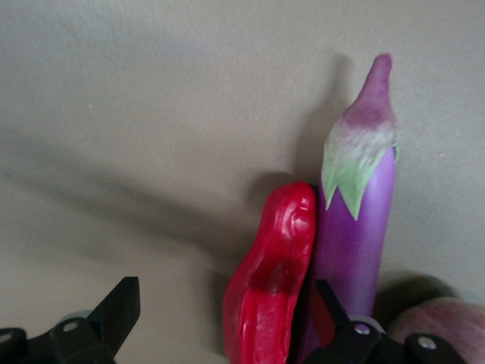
- Cropping away the upper part of the picture bit by bit, which of the chili near (273, 288) or the eggplant near (356, 227) is the last to remain?
= the chili
- If the eggplant near (356, 227)'s image x-coordinate (increasing rightward) were mistakenly reported using the chili near (273, 288)'s, would the value be too large or too small?
= too small
- If the chili near (273, 288) were shoved straight away from the eggplant near (356, 227), which way would it slide in the camera's view, right or left?
= left
